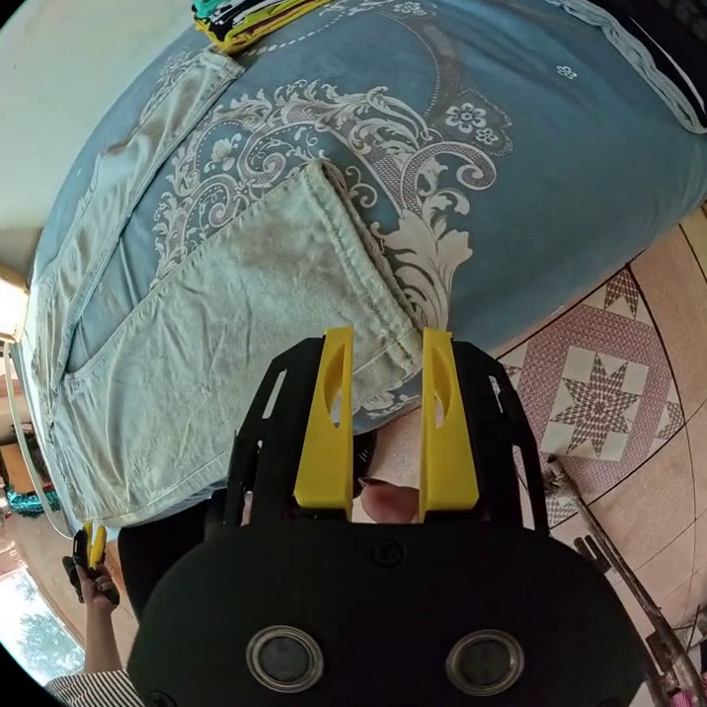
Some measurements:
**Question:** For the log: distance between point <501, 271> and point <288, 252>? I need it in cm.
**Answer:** They're about 23.7 cm apart.

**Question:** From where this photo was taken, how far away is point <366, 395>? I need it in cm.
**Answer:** Point <366, 395> sits about 30.0 cm away.

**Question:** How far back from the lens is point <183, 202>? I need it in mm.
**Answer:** It's 370 mm away.

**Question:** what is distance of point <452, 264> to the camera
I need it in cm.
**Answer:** About 25.3 cm from the camera.

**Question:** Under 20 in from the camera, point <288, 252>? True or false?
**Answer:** True.

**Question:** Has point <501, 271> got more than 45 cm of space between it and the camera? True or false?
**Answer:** False.

